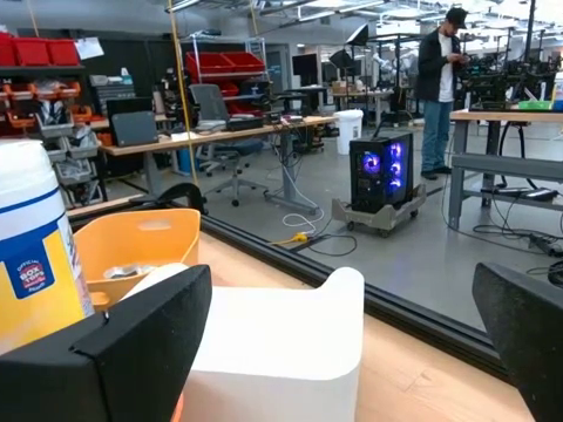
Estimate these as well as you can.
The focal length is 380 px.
Q1. Looking at this photo, would you say point [419, 224] is nearer to the camera than point [228, 396]? Reply YES or NO.
A1. NO

Q2. Next, the distance between point [405, 87] and point [228, 396].
A2. Approximately 16.5 feet

Q3. Pick the farther one: point [405, 87] or point [560, 258].
A3. Point [405, 87]

